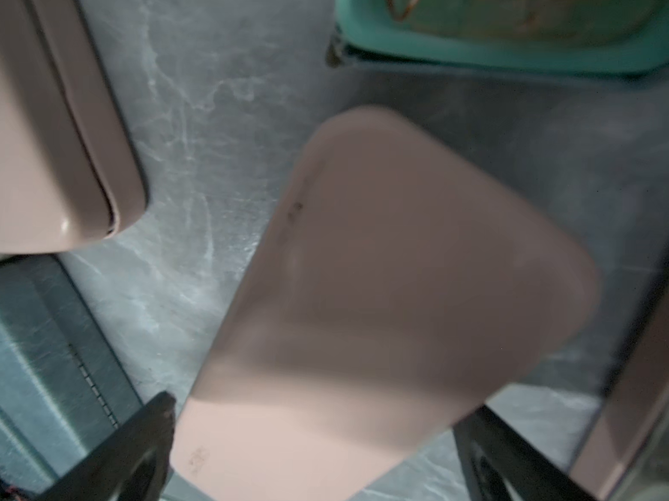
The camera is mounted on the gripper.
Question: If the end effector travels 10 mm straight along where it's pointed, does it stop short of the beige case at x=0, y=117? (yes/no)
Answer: Yes.

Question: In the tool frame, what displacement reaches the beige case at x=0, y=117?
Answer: Left 84 mm, up 82 mm and forward 22 mm.

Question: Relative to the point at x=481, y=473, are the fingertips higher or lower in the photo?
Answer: Higher.

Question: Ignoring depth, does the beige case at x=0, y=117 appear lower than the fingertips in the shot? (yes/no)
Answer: No.

